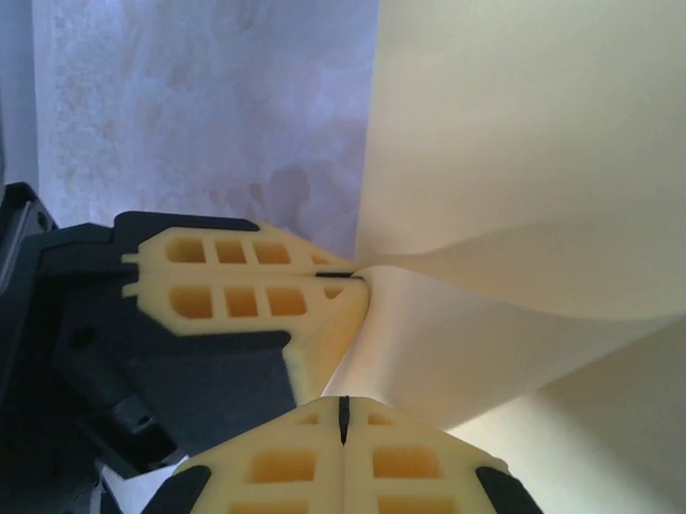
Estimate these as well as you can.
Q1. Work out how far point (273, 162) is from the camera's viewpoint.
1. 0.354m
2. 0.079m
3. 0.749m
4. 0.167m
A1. 4.

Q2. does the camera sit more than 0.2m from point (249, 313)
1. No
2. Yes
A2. 1.

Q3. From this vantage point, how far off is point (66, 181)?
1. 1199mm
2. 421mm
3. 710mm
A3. 2.

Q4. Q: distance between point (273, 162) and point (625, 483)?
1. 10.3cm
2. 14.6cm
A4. 2.

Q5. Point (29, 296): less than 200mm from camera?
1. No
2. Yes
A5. 2.

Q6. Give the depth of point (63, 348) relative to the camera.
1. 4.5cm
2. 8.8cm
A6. 2.

